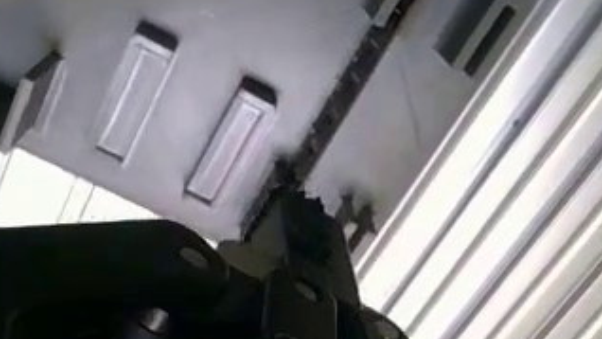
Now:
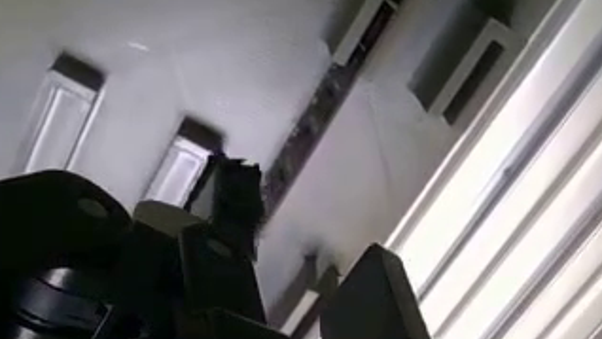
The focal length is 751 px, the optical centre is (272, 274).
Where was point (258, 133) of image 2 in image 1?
[307, 88]
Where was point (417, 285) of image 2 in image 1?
[437, 228]
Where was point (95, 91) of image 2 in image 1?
[171, 52]
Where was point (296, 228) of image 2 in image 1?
[336, 172]
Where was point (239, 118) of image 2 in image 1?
[291, 76]
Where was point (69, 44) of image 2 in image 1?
[148, 13]
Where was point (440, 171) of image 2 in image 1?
[459, 121]
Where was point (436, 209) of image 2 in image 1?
[455, 155]
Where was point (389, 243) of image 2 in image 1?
[415, 185]
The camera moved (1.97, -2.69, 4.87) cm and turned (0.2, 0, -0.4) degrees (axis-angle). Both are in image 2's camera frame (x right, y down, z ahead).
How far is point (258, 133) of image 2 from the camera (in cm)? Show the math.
In image 1: (307, 88)
Lens distortion: small
Corrected for the turn = (307, 88) rotated by (-0.2, 0, 0.4) degrees = (308, 91)
Shift in x = 308 - 258 = 50 px
Pixels from centre = 308 - 272 = 36 px
Depth = (focal length * move right - pixels from centre * move ahead) / shift = (751 * 1.97 - 36 * 4.87) / 50 = (1479.47 - 175.32) / 50 = 1304.15 / 50 = 26.1 cm
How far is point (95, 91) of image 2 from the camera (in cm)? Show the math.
In image 1: (171, 52)
Lens distortion: small
Corrected for the turn = (171, 52) rotated by (-0.2, 0, 0.4) degrees = (173, 54)
Shift in x = 173 - 95 = 78 px
Pixels from centre = 173 - 272 = -99 px
Depth = (focal length * move right - pixels from centre * move ahead) / shift = (751 * 1.97 - (-99) * 4.87) / 78 = (1479.47 - (-482.13)) / 78 = 1961.6 / 78 = 25.1 cm
